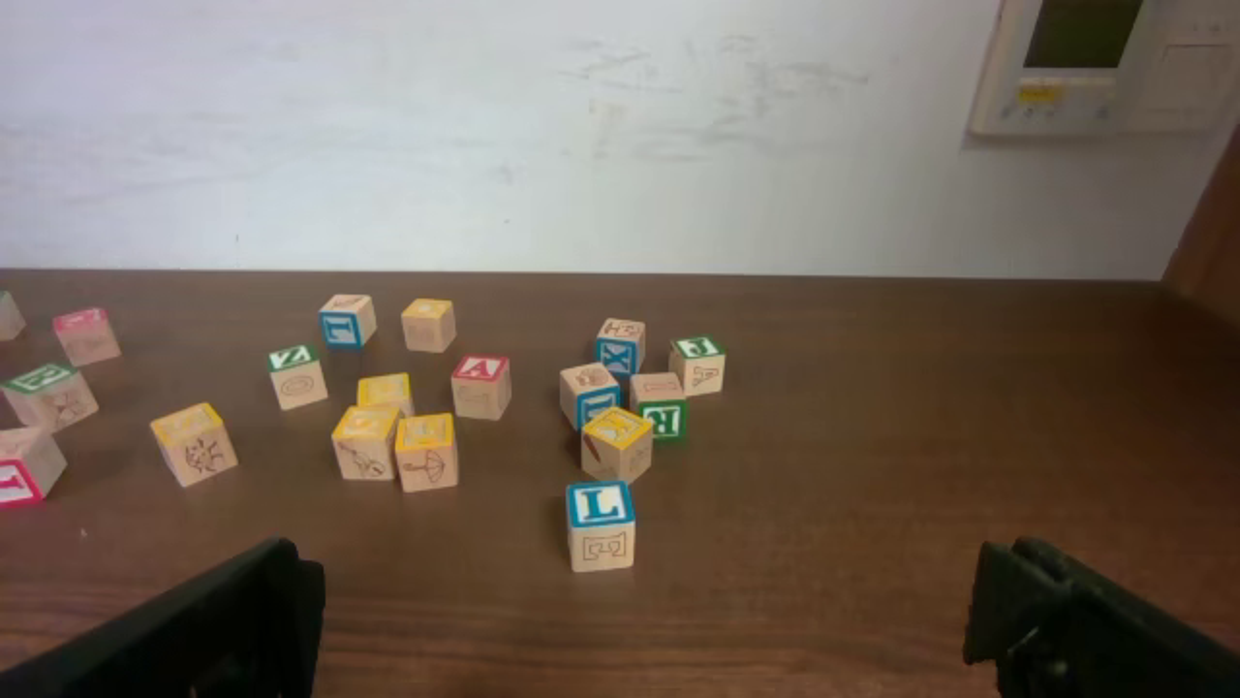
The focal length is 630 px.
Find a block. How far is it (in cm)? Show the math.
Position in the image: (601, 503)
Edges: (599, 484), (603, 569)
Size in the image = √((603 − 599)² + (569 − 484)²) = 85 px
Real size ≈ 4.1 cm
Depth = focal length × real size ÷ size in the image = 630 × 4.1 ÷ 85 = 30.4 cm
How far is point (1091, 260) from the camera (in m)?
0.63
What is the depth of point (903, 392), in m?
0.45
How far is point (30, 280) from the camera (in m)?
0.60
